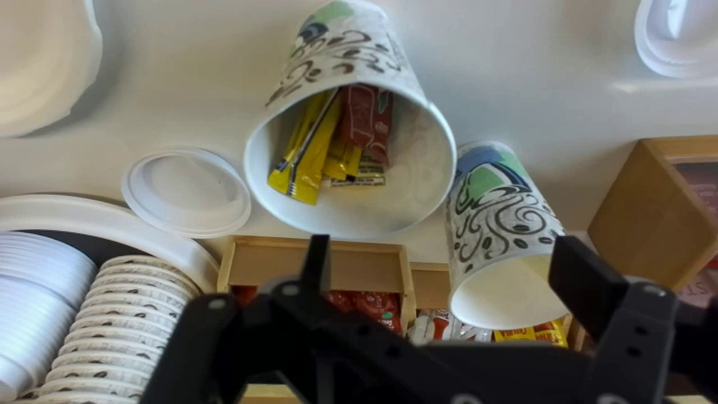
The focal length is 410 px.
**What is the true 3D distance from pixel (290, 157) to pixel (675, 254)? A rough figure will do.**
Approximately 0.26 metres.

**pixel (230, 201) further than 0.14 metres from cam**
Yep

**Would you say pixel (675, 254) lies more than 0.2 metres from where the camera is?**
Yep

